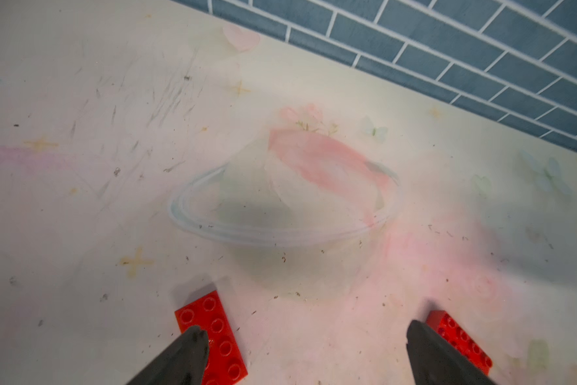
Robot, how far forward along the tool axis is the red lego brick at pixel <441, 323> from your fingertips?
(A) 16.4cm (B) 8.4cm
B
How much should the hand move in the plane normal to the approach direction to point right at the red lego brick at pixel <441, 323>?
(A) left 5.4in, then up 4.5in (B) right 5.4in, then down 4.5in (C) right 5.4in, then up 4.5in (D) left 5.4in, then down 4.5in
B
